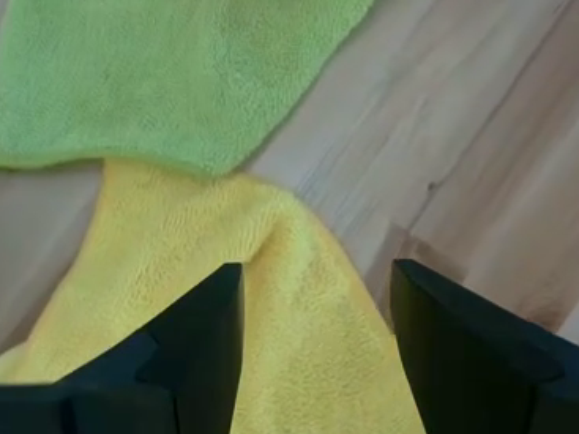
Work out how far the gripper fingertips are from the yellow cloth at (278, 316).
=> approx. 134 millimetres
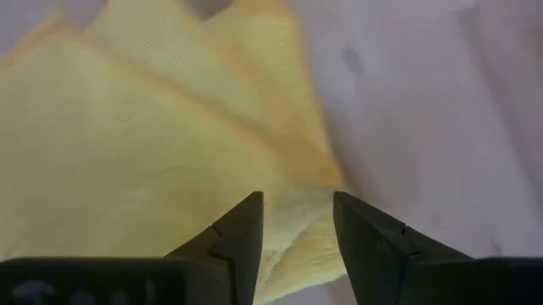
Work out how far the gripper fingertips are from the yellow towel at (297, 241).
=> approx. 33 millimetres
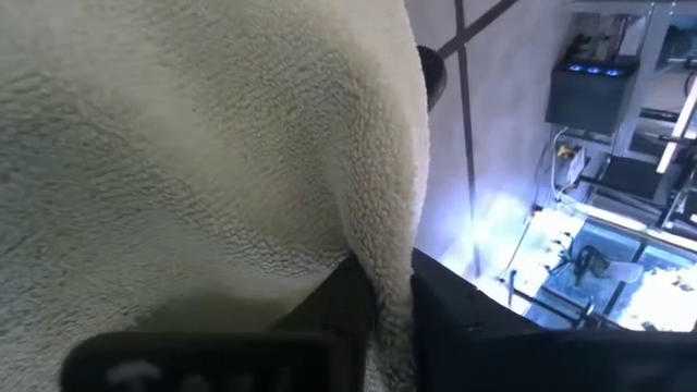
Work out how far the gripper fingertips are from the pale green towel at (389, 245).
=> approx. 18 millimetres
